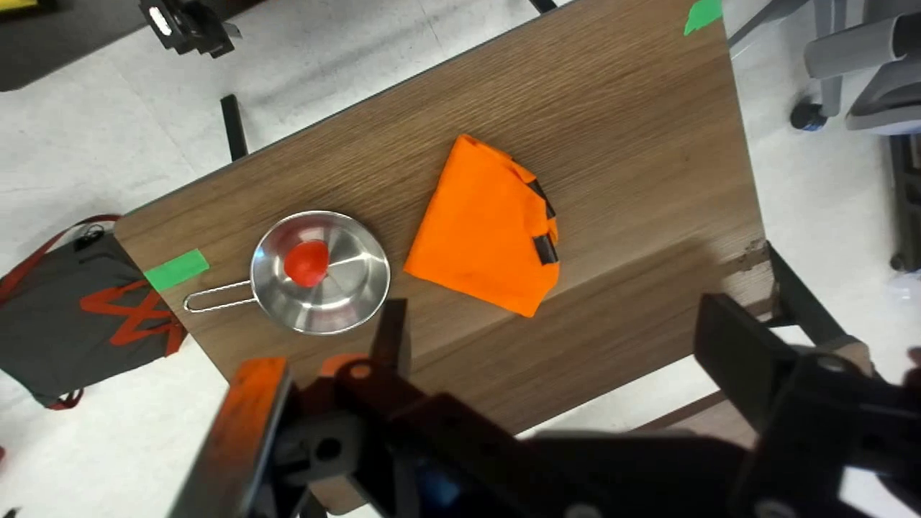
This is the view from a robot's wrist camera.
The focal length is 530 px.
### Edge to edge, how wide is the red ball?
A gripper closing on the red ball needs an opening of about 1.7 in.

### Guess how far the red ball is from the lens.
Judging by eye, the red ball is 20.4 in from the camera.

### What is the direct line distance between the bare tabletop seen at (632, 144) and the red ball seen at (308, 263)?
Going straight from the bare tabletop to the red ball covers 14.1 in.

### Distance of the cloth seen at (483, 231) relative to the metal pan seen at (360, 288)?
The distance separating the metal pan and the cloth is roughly 5.7 in.

